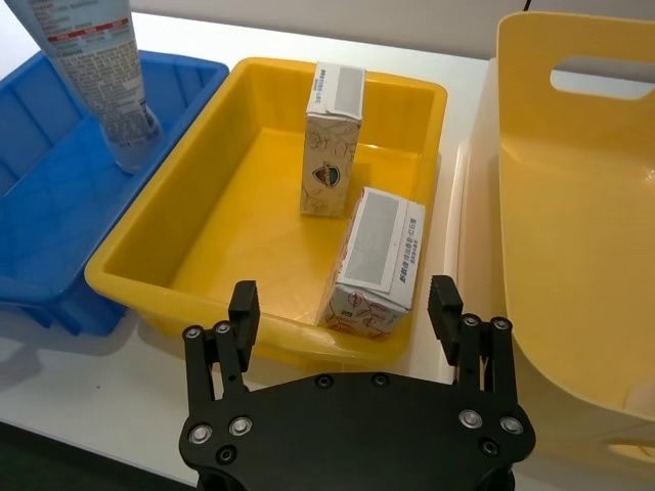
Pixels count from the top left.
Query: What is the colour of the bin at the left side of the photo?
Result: The bin at the left side is blue.
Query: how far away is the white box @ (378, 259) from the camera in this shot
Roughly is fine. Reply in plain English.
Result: The camera sees the white box @ (378, 259) at a depth of 17 cm.
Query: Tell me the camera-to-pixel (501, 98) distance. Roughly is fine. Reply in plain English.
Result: The distance from the camera to pixel (501, 98) is 33 cm.
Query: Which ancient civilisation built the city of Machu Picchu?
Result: Machu Picchu was built by the Inca civilisation.
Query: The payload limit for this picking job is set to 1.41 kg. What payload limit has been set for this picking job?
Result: 1.41 kg
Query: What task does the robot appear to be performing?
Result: The robot appears to be picking or sorting packaged items among bins.
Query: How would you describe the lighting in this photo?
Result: Fairly bright indoor lighting
